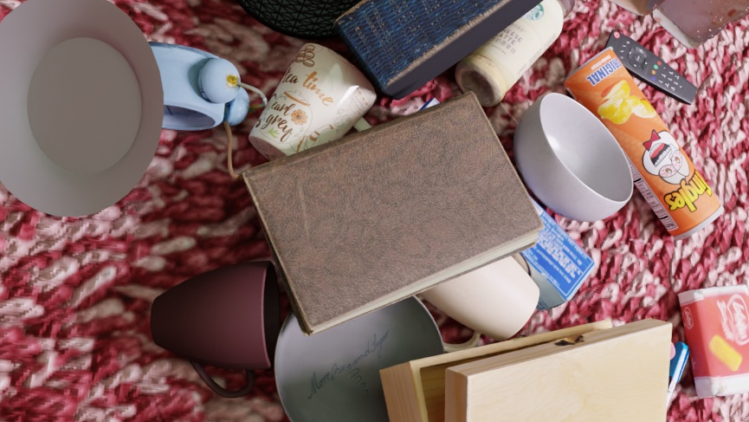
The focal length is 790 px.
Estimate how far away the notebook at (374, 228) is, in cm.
66.1
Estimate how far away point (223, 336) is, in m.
0.591
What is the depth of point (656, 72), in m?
0.912
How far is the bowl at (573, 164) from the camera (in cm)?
79.2
